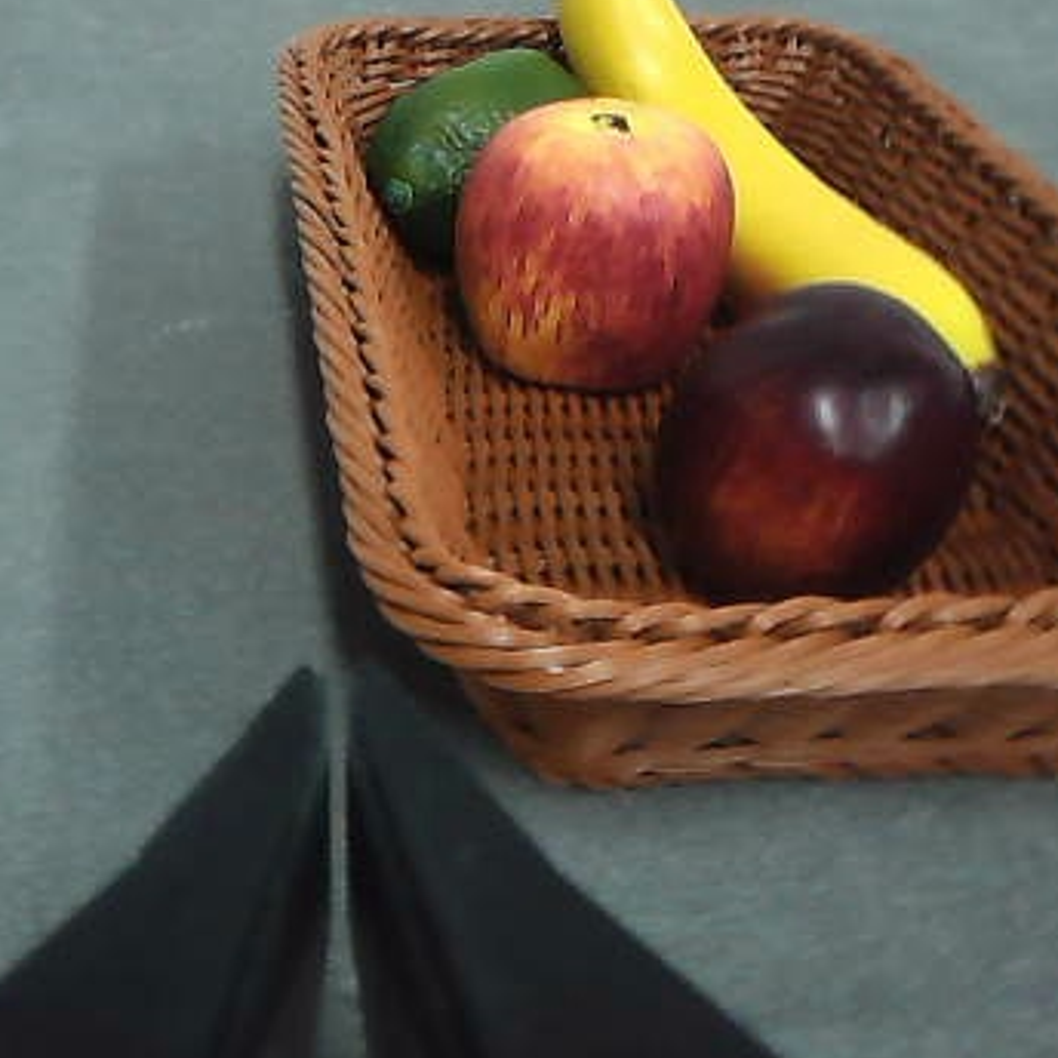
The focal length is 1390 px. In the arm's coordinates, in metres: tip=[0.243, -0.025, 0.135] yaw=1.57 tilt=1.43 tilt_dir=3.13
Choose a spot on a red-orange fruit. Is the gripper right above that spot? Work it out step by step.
Red-orange fruit: pixel (595, 241)
Spot straight below the gripper: below the image
Offset right in the image ≈ 0.062 m
Offset up in the image ≈ 0.209 m
Image right, in the arm's axes = (cos(yaw), sin(yaw)) = (cos(1.57), sin(1.57)) = (0.001, 1.000)
Image up, in the arm's axes = (-sin(yaw), cos(yaw)) = (-1.000, 0.001)
Move = offset right × image right + offset up × image up = 0.062 × (0.001, 1.000) + 0.209 × (-1.000, 0.001) = (-0.209, 0.062) m
Target = tip + move = (0.243, -0.025) + (-0.209, 0.062) = (0.034, 0.037) m
Distance to move = √((-0.209)² + 0.062²) = 0.218 m
Lined up (within 0.02 m)? 0.218 ≥ 0.02, so no
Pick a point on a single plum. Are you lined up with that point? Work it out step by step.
Single plum: pixel (816, 438)
Spot straight below the gripper: below the image
Offset right in the image ≈ 0.092 m
Offset up in the image ≈ 0.133 m
Image right, in the arm's axes = (cos(yaw), sin(yaw)) = (cos(1.57), sin(1.57)) = (0.001, 1.000)
Image up, in the arm's axes = (-sin(yaw), cos(yaw)) = (-1.000, 0.001)
Move = offset right × image right + offset up × image up = 0.092 × (0.001, 1.000) + 0.133 × (-1.000, 0.001) = (-0.133, 0.092) m
Target = tip + move = (0.243, -0.025) + (-0.133, 0.092) = (0.110, 0.067) m
Distance to move = √((-0.133)² + 0.092²) = 0.162 m
Lined up (within 0.02 m)? 0.162 ≥ 0.02, so no
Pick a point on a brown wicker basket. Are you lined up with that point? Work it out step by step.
Brown wicker basket: pixel (779, 650)
Spot straight below the gripper: below the image
Offset right in the image ≈ 0.069 m
Offset up in the image ≈ 0.074 m
Image right, in the arm's axes = (cos(yaw), sin(yaw)) = (cos(1.57), sin(1.57)) = (0.001, 1.000)
Image up, in the arm's axes = (-sin(yaw), cos(yaw)) = (-1.000, 0.001)
Move = offset right × image right + offset up × image up = 0.069 × (0.001, 1.000) + 0.074 × (-1.000, 0.001) = (-0.074, 0.069) m
Target = tip + move = (0.243, -0.025) + (-0.074, 0.069) = (0.169, 0.044) m
Distance to move = √((-0.074)² + 0.069²) = 0.101 m
Lined up (within 0.02 m)? 0.101 ≥ 0.02, so no
